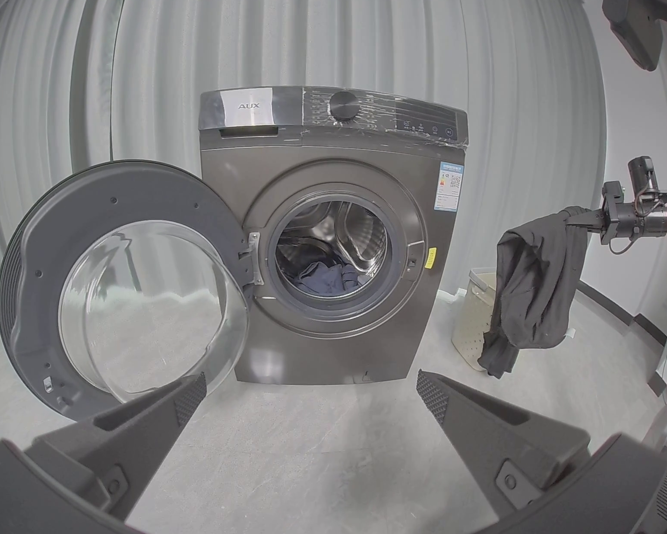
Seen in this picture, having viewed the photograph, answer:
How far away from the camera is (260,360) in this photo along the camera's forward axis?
24.95 inches

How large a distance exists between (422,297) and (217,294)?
51.0cm

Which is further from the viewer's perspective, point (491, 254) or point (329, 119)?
point (491, 254)

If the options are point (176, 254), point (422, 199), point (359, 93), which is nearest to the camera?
point (176, 254)

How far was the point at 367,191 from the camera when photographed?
1.564 feet

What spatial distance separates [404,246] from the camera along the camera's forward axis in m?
0.54

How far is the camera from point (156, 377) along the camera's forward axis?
0.29 meters

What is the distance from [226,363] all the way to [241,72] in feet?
3.50

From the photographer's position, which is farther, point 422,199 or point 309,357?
point 309,357

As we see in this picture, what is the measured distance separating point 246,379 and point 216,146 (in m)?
0.69

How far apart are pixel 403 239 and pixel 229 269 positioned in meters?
0.40

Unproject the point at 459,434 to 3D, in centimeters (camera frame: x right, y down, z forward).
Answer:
(5.0, 6.4, 6.9)

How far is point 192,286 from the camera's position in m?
0.34

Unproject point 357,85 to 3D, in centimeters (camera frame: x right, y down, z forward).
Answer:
(12.6, -80.1, 82.9)

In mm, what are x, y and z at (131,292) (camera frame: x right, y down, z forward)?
(-285, 39, 243)

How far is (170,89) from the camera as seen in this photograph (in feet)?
2.20

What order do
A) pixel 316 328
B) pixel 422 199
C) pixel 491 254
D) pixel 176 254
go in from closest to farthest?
pixel 176 254 < pixel 422 199 < pixel 316 328 < pixel 491 254

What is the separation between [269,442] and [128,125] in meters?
1.43

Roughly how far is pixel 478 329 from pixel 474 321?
0.130ft

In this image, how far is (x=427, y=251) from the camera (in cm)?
54.6

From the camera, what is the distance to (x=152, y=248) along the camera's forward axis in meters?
0.26

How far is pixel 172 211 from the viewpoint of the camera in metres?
0.28

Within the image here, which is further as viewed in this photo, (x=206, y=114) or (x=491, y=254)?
(x=491, y=254)
